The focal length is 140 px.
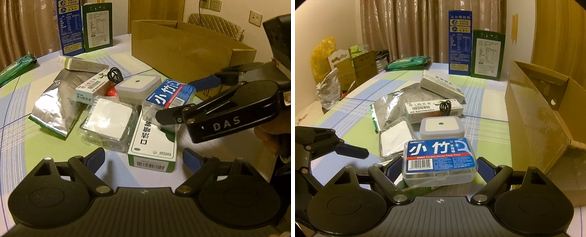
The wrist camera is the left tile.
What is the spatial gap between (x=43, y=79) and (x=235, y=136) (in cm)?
50.1

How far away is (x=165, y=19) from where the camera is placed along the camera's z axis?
2.529 ft

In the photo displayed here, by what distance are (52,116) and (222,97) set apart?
0.235 metres

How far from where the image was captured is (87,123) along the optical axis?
0.592ft

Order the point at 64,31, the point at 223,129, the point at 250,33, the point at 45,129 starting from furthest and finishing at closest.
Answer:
the point at 250,33 > the point at 64,31 > the point at 45,129 > the point at 223,129

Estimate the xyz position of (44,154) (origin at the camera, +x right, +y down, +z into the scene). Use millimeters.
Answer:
(-155, 57, 168)

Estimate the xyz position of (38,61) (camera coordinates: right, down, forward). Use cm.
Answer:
(-46.3, -24.1, 42.7)

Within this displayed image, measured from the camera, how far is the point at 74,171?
0.076 metres

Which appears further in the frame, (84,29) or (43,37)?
(43,37)

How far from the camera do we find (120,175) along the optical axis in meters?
0.161

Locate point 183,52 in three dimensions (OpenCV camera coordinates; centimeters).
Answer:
(8.0, -13.9, 26.4)

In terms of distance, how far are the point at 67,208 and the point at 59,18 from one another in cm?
53.0

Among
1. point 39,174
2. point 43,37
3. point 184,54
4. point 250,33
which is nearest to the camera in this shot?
point 39,174

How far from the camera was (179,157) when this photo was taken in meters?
0.184

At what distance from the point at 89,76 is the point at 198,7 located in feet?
3.130

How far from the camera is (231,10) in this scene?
1.773ft

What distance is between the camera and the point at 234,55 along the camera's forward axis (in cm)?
18.5

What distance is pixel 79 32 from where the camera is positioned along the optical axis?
39.9cm

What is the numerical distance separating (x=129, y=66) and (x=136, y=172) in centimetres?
30.7

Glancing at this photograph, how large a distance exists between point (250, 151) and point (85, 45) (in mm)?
590

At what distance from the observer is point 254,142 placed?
200 millimetres

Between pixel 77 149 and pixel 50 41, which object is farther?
pixel 50 41

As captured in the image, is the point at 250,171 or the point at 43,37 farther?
the point at 43,37
